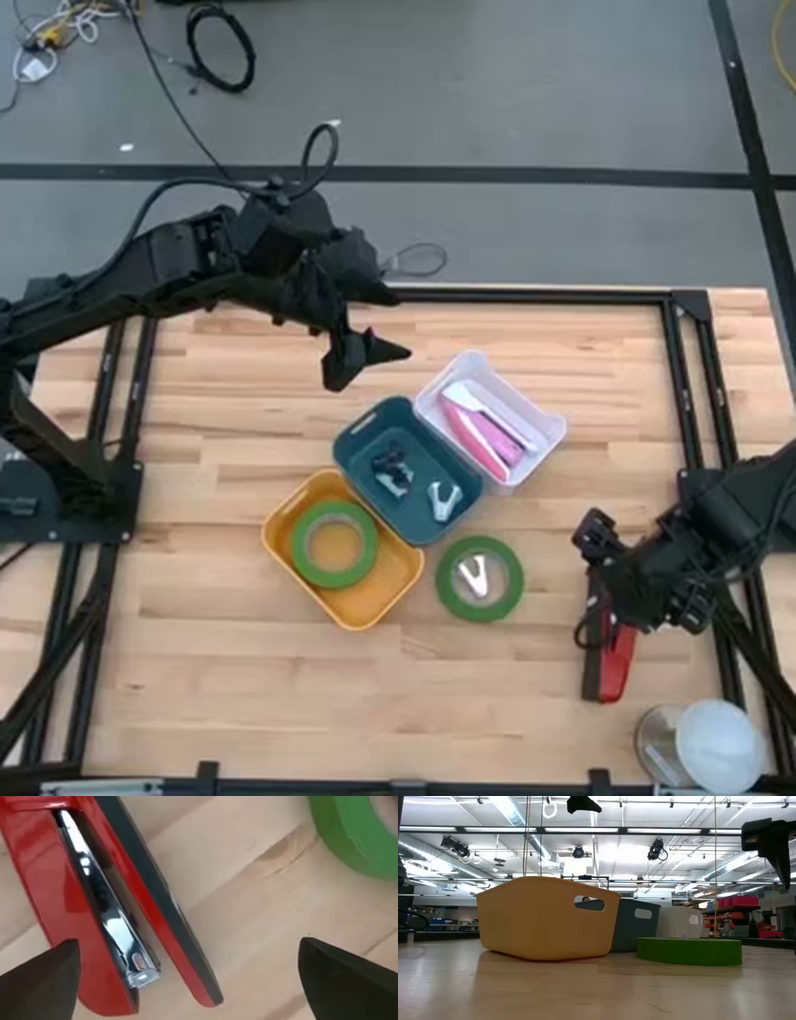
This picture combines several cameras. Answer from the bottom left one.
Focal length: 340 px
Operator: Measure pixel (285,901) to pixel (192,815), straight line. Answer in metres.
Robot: 0.074 m
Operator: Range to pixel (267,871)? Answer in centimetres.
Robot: 20.2 cm
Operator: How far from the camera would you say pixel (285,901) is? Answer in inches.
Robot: 8.2 in
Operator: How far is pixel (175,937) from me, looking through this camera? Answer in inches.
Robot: 6.0 in
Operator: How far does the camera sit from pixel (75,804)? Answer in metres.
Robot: 0.135 m
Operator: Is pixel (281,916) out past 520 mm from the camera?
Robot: no
